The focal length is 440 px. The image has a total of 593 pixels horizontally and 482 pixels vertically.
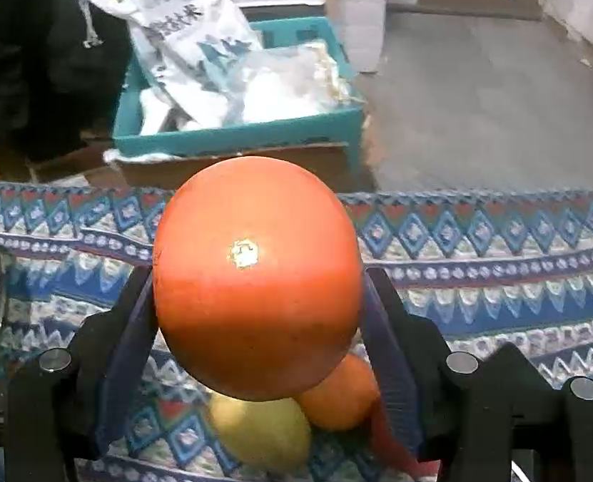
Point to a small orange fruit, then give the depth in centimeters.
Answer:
(342, 394), 29.9 centimeters

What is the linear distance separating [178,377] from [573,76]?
1531mm

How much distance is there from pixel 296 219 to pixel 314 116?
1.606 ft

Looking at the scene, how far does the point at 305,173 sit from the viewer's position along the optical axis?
0.109 meters

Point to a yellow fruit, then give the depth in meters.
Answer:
[264, 433], 0.270 meters

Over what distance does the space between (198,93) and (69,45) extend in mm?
263

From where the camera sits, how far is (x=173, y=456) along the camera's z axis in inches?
12.15

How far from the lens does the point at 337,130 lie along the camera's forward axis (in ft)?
1.922

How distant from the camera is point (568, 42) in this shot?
135.9 centimetres

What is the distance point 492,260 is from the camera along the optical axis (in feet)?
1.325

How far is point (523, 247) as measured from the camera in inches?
15.91

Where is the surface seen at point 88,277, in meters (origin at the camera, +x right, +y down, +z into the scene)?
(-0.194, 0.039, 0.383)

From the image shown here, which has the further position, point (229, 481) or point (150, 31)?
point (150, 31)

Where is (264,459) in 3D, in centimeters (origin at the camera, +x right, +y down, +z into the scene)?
(-1.8, 14.9, 27.2)

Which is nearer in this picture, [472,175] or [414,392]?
[414,392]

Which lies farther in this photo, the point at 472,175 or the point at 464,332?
the point at 472,175

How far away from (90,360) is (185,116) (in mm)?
589

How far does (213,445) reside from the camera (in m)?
0.319

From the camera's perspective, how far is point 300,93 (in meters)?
0.595
